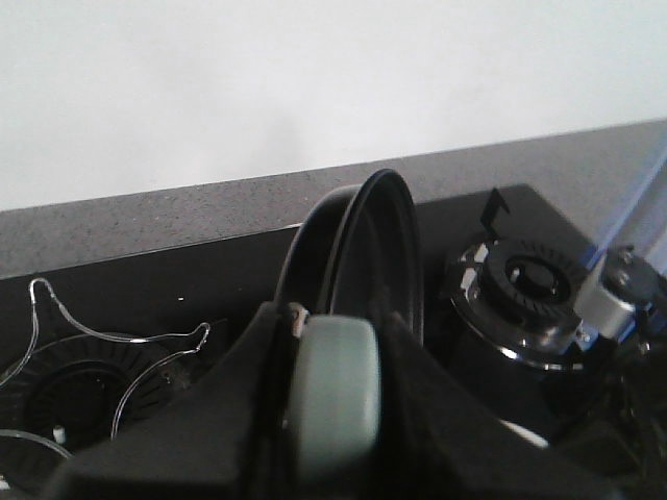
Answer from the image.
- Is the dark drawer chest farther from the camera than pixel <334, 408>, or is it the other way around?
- This image doesn't seem to have a dark drawer chest in it.
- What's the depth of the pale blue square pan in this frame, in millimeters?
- I can't tell, because I don't see any pale blue square pan.
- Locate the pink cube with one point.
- This photo doesn't show any pink cube.
